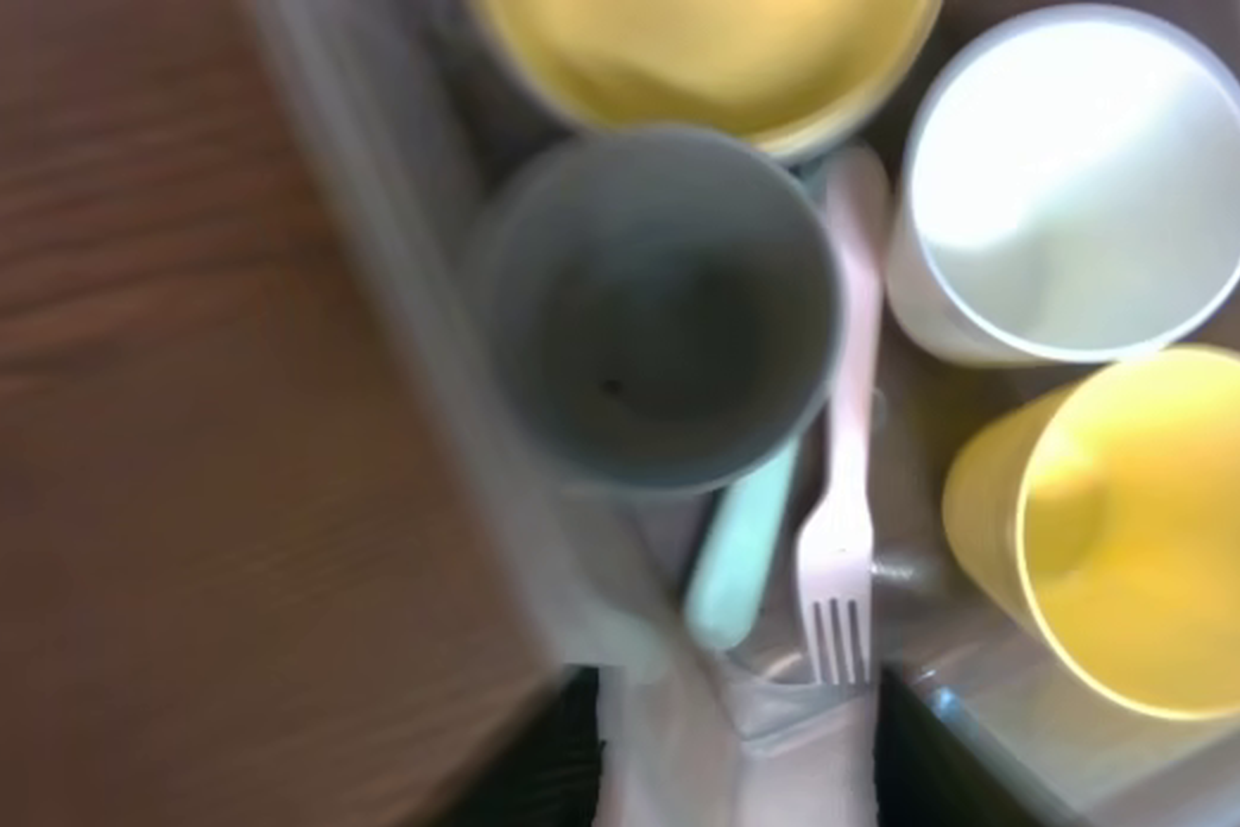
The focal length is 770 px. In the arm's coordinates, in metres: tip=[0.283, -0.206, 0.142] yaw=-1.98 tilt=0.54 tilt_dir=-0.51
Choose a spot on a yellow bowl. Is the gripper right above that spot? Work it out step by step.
Yellow bowl: at (768, 70)
Spot straight below the gripper: (688, 575)
Gap right in the picture ≈ 0.020 m
Gap up in the picture ≈ 0.138 m
Picture right, in the arm's axes = (cos(yaw), sin(yaw)) = (cos(-1.98), sin(-1.98)) = (-0.398, -0.917)
Picture up, in the arm's axes = (-sin(yaw), cos(yaw)) = (0.917, -0.398)
Move = gap right · picture right + gap up · picture up = 0.020 · (-0.398, -0.917) + 0.138 · (0.917, -0.398) = (0.119, -0.073) m
Target = tip + move = (0.283, -0.206) + (0.119, -0.073) = (0.402, -0.279) m
Length of the move = √(0.119² + (-0.073)²) = 0.140 m
Lined up (within 0.02 m)? 0.140 ≥ 0.02, so no
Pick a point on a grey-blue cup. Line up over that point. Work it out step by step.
Grey-blue cup: at (656, 257)
Spot straight below the gripper: (688, 575)
Gap right in the picture ≈ -0.009 m
Gap up in the picture ≈ 0.083 m
Picture right, in the arm's axes = (cos(yaw), sin(yaw)) = (cos(-1.98), sin(-1.98)) = (-0.398, -0.917)
Picture up, in the arm's axes = (-sin(yaw), cos(yaw)) = (0.917, -0.398)
Move = gap right · picture right + gap up · picture up = -0.009 · (-0.398, -0.917) + 0.083 · (0.917, -0.398) = (0.080, -0.025) m
Target = tip + move = (0.283, -0.206) + (0.080, -0.025) = (0.363, -0.231) m
Length of the move = √(0.080² + (-0.025)²) = 0.084 m
Lined up before the move (within 0.02 m)? 0.084 ≥ 0.02, so no
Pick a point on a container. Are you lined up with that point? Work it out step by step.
Container: at (419, 122)
Spot straight below the gripper: (688, 575)
Gap right in the picture ≈ -0.088 m
Gap up in the picture ≈ 0.145 m
Picture right, in the arm's axes = (cos(yaw), sin(yaw)) = (cos(-1.98), sin(-1.98)) = (-0.398, -0.917)
Picture up, in the arm's axes = (-sin(yaw), cos(yaw)) = (0.917, -0.398)
Move = gap right · picture right + gap up · picture up = -0.088 · (-0.398, -0.917) + 0.145 · (0.917, -0.398) = (0.168, 0.023) m
Target = tip + move = (0.283, -0.206) + (0.168, 0.023) = (0.451, -0.183) m
Length of the move = √(0.168² + 0.023²) = 0.170 m
Lined up (within 0.02 m)? 0.170 ≥ 0.02, so no
